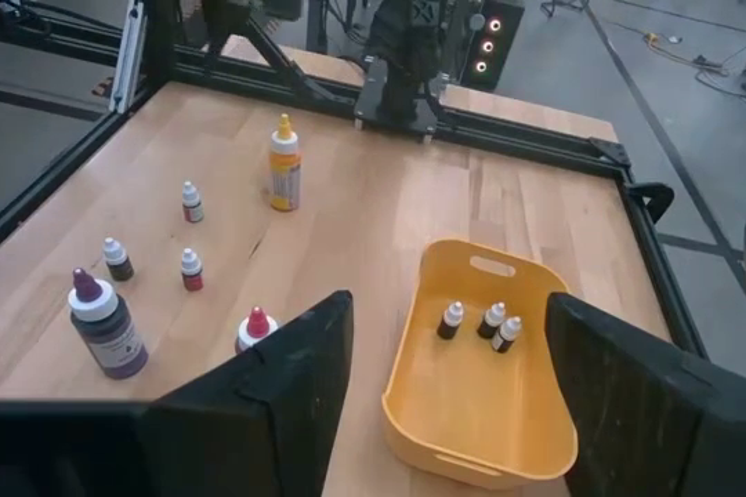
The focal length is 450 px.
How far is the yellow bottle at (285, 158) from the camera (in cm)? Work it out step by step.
True span ≈ 11.3 cm
Opposite edges: (285, 113), (285, 210)
Span in pixels = 210 − 113 = 97 px
Distance = focal length × true span ÷ span in pixels = 450 × 11.3 ÷ 97 = 52.4 cm
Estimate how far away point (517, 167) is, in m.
0.694
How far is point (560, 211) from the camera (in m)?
0.637
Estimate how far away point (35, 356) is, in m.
0.366
